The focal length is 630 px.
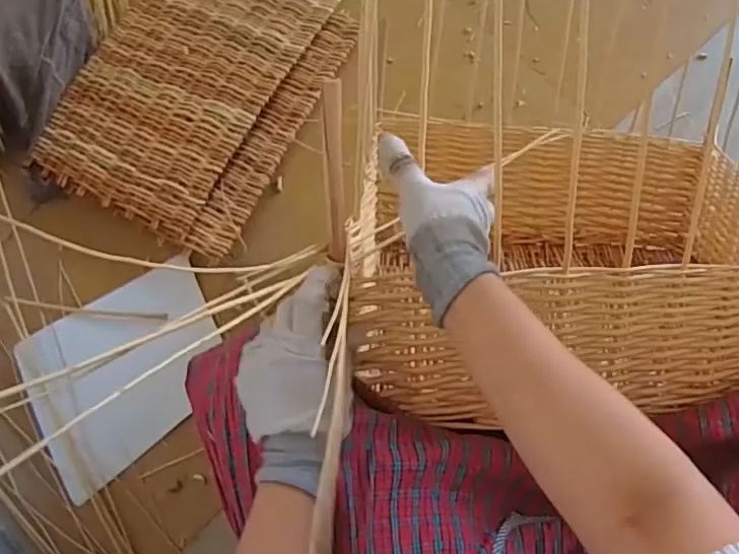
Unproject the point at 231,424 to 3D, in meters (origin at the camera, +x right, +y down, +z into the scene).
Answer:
(-0.129, 0.130, 0.546)

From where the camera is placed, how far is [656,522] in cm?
30.5

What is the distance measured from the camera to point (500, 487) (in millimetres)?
580

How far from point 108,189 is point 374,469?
665 millimetres

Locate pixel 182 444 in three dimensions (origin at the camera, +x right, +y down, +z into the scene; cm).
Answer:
(-28.2, 23.8, 86.9)

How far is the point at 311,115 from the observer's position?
3.283ft

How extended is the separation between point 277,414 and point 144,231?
573 mm

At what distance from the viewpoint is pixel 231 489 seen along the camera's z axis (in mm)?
541

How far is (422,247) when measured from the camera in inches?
18.02

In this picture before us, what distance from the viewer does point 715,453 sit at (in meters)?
0.515

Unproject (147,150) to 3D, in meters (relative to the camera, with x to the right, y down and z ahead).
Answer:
(-0.362, -0.197, 0.945)

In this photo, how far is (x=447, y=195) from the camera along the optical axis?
0.487 metres

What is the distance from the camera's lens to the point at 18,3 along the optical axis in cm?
99.5

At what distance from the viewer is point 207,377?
1.965 feet
